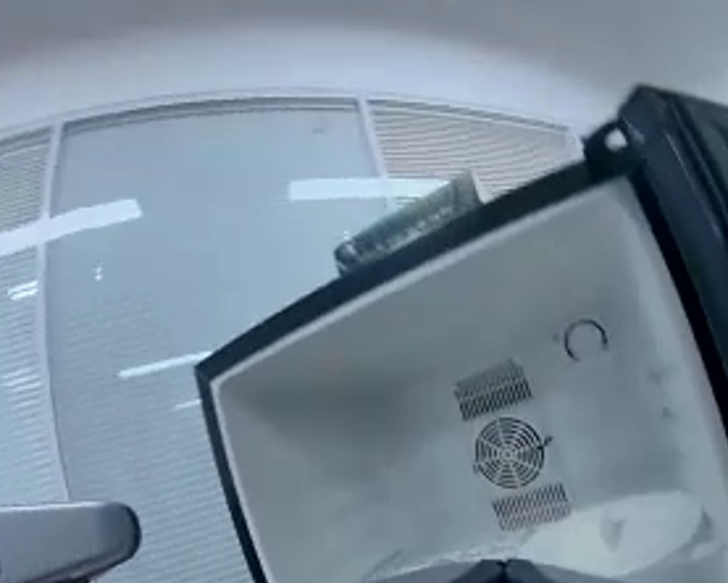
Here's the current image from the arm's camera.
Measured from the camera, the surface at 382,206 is 1.45 m away.
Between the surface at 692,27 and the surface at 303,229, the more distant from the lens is the surface at 692,27.
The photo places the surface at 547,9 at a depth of 2.17 m.
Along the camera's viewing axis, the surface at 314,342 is 0.33 m out.
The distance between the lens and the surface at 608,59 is 2.32 m.
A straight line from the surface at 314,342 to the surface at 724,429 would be 0.29 m long.
